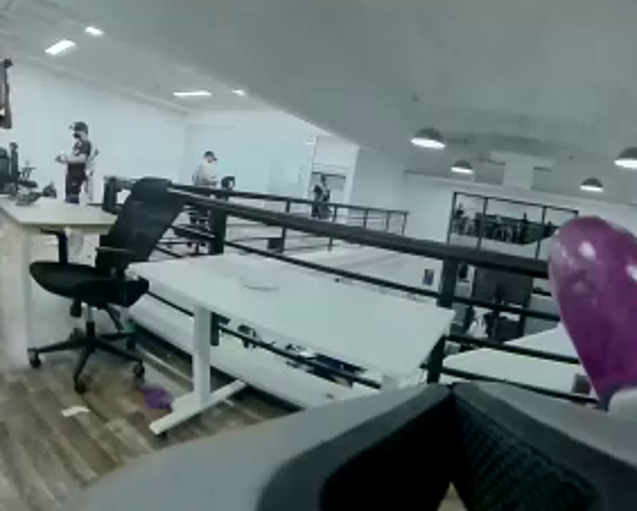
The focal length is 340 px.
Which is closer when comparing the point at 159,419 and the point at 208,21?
the point at 159,419

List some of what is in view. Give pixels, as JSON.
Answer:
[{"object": "eggplant", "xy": [626, 308]}]

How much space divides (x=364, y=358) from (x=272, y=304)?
45.5 centimetres

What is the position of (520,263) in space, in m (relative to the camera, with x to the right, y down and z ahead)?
(0.833, 0.046, 1.257)

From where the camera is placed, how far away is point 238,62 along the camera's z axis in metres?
3.631

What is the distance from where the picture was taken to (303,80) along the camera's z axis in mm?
4410

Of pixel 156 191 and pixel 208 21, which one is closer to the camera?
pixel 156 191

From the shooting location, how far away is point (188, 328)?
251.2 cm

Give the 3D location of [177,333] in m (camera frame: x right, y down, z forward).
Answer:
(-0.978, 0.527, 2.448)

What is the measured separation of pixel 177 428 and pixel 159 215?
1254 millimetres

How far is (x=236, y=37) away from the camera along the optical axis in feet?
11.215

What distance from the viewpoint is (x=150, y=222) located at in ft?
7.437

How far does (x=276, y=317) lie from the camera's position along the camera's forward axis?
1134 millimetres

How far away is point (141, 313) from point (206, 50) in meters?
2.516

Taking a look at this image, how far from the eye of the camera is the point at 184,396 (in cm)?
185.2

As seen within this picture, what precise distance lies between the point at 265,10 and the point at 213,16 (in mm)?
646

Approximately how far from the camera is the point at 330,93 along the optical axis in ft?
16.097

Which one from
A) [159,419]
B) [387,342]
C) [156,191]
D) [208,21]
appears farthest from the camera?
[208,21]
